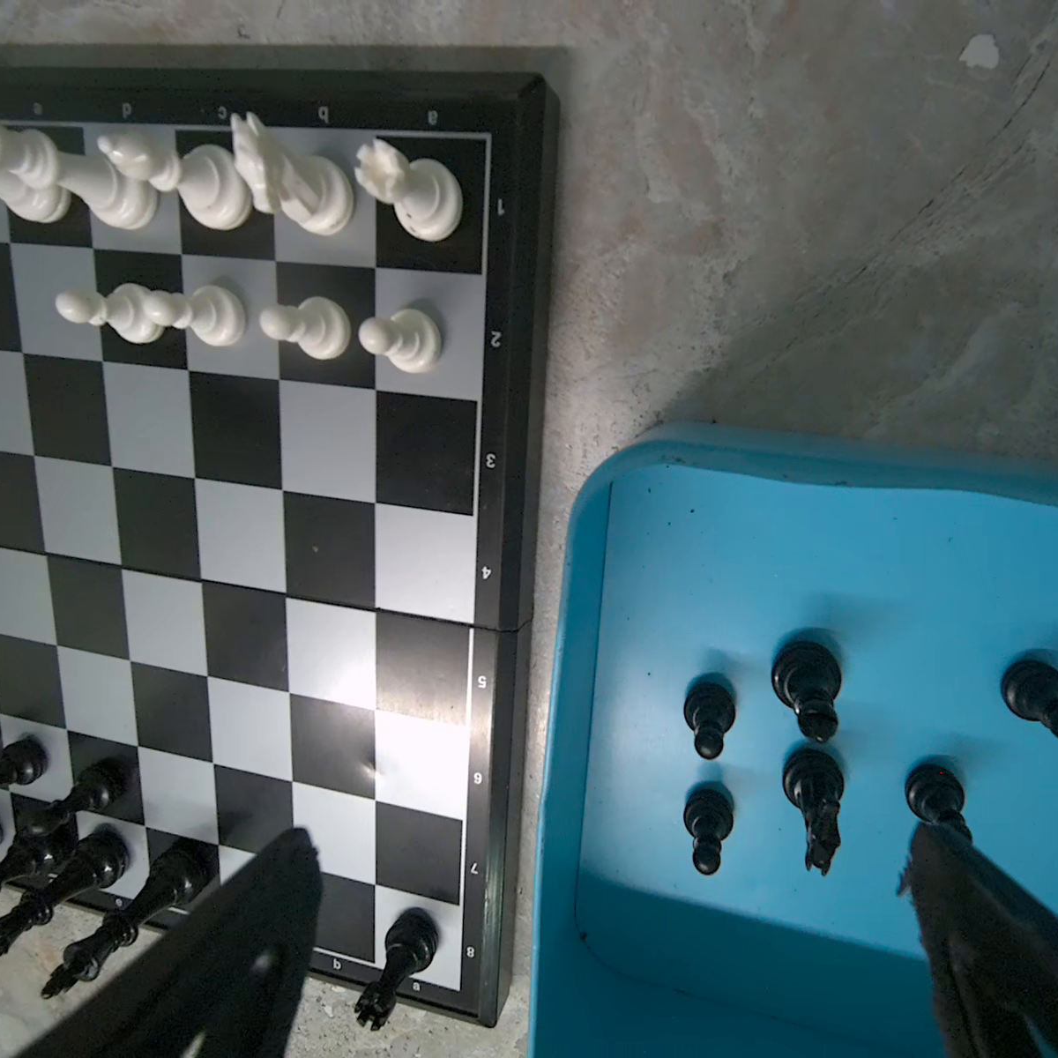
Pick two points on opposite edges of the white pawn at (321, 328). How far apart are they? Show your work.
Actual size ≈ 2.1 cm
Edge pixels: (273, 306), (349, 341)
Size in the image = √((349 − 273)² + (341 − 306)²) = 84 px
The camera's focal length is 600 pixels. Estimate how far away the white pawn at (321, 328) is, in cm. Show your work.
Depth = focal length × actual size ÷ size in the image = 600 × 2.1 ÷ 84 = 15.0 cm
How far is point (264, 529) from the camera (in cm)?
19.0
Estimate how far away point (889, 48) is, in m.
0.15
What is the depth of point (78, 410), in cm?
19.4
